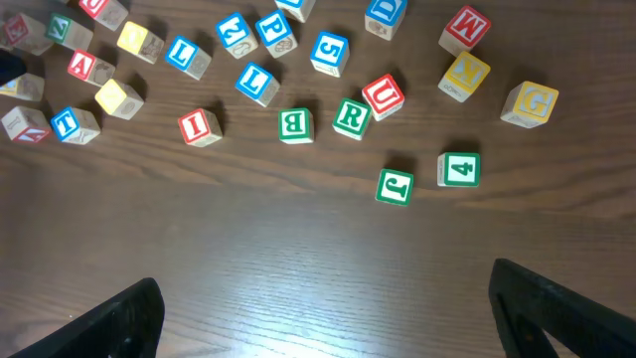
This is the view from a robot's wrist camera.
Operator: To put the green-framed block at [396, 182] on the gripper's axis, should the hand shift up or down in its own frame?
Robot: down
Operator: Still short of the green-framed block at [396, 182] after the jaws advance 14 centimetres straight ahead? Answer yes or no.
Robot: yes
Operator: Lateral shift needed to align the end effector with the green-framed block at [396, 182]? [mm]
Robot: 74 millimetres right
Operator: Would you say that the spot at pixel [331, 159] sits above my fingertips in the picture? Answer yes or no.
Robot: yes
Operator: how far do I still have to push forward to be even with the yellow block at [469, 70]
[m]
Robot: 0.234 metres
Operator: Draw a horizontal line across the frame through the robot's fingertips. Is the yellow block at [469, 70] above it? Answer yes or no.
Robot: yes
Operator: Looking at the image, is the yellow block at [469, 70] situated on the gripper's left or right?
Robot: right
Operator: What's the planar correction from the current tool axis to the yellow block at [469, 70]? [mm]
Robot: 139 millimetres right; 39 millimetres up
